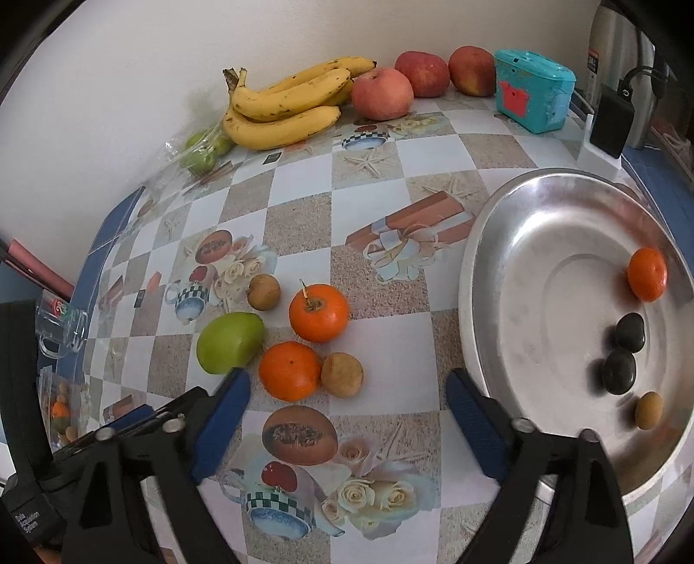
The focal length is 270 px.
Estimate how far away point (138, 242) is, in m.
0.315
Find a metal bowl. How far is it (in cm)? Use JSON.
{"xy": [545, 292], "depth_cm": 14.0}
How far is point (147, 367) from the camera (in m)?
0.215
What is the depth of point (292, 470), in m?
0.142
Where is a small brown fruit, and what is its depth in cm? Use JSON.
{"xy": [343, 372], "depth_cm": 14.1}
